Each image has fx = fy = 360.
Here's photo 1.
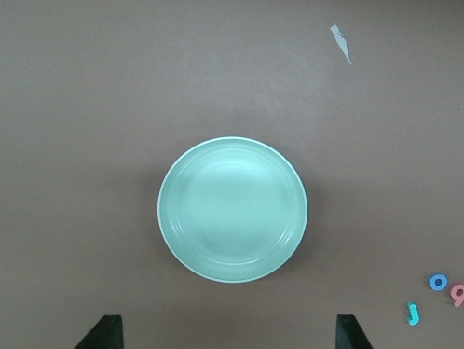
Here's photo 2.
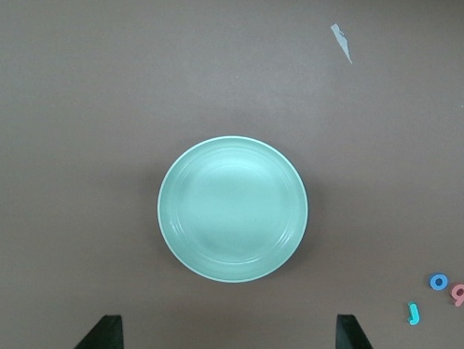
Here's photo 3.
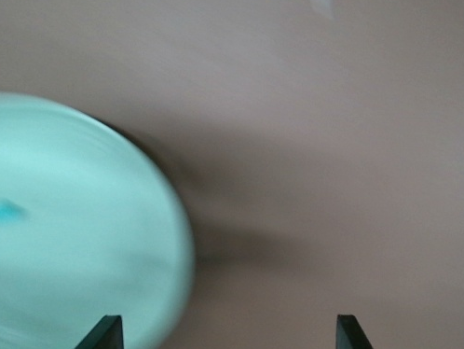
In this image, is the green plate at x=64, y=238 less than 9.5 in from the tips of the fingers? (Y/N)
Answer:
Y
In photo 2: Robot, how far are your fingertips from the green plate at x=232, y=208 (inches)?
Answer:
Approximately 13.2 in
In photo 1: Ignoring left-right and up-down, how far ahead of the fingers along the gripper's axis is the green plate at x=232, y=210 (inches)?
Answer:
Approximately 13.2 in
